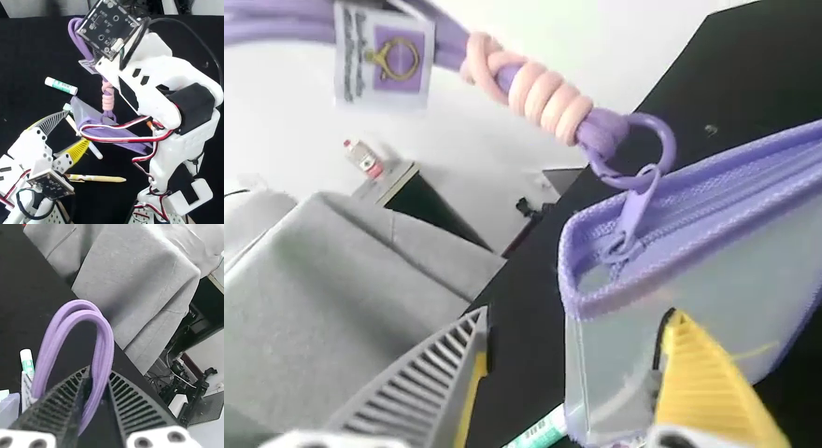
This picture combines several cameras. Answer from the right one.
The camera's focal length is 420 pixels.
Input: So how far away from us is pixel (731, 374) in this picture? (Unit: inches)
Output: about 3.6 inches
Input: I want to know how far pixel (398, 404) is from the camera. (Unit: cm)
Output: about 8.6 centimeters
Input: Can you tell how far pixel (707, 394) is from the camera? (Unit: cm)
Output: about 8.9 centimeters
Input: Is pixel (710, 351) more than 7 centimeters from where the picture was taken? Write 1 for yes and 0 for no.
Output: 1
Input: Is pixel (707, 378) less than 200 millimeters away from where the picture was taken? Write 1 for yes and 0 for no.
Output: 1
